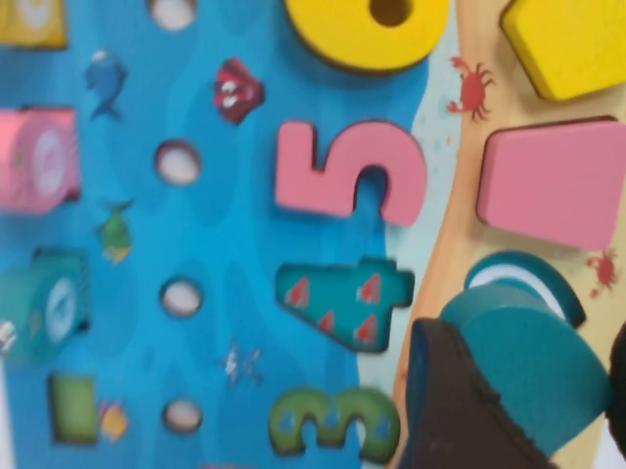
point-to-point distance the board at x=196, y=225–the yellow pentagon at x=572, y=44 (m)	0.103
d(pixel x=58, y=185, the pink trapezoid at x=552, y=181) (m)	0.122
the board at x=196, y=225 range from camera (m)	0.160
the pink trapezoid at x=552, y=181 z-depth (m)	0.147
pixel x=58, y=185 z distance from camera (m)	0.150
